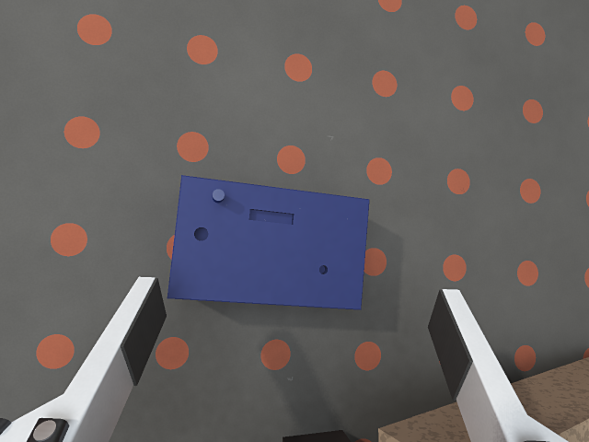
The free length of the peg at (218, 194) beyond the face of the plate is 0.009 metres.
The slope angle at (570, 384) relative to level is 90 degrees.
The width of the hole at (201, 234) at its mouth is 0.006 metres.
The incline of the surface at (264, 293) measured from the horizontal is 0 degrees.
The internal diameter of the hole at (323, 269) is 0.004 metres.
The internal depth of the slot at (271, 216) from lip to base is 0.003 metres.
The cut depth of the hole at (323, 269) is 0.004 metres.
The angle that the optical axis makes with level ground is 77 degrees.
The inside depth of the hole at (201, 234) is 0.006 metres.
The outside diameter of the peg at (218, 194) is 0.005 metres.
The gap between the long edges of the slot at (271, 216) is 0.005 metres.
